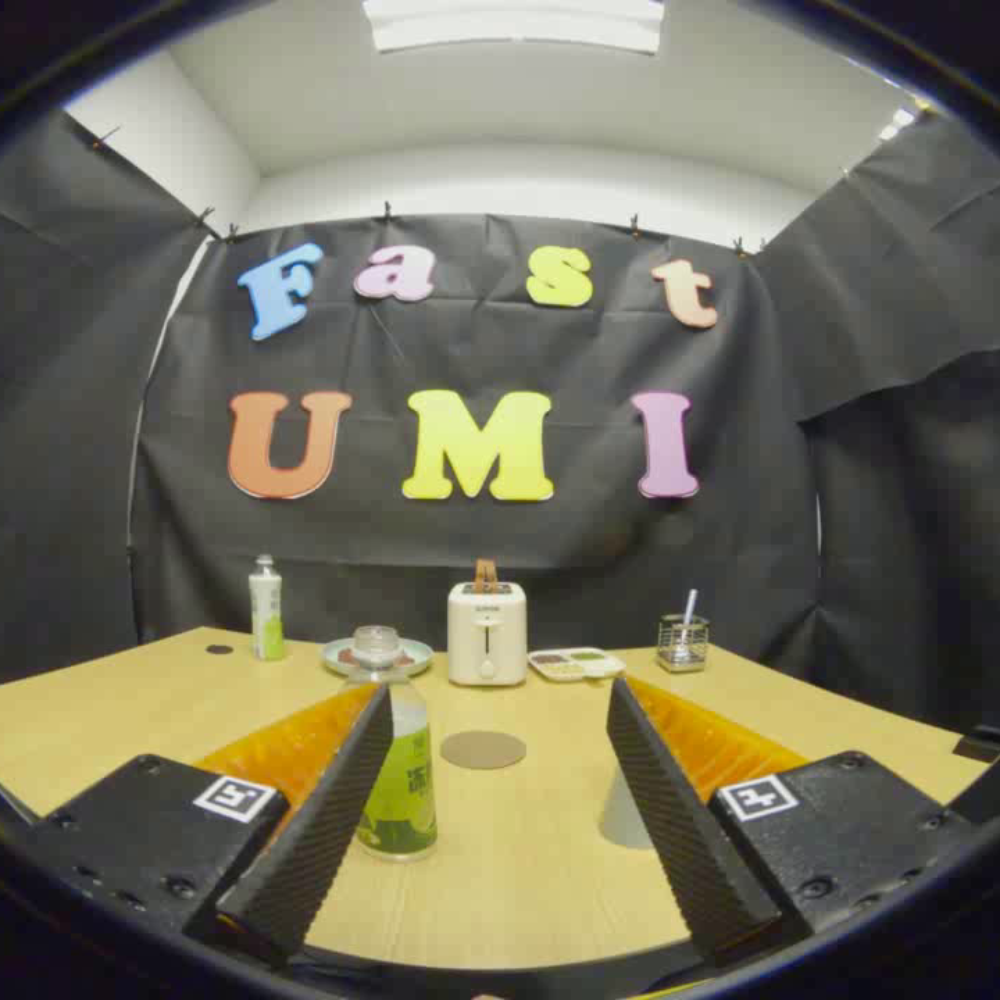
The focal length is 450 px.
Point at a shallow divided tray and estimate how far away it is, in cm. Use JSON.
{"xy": [577, 664], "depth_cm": 70.7}
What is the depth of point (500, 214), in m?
1.07
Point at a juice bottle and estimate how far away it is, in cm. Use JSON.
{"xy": [400, 771], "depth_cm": 19.8}
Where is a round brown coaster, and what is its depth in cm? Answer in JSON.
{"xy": [482, 750], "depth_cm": 40.5}
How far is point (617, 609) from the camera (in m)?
0.97
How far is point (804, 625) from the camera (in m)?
0.94
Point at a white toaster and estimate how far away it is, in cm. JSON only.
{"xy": [486, 632], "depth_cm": 63.8}
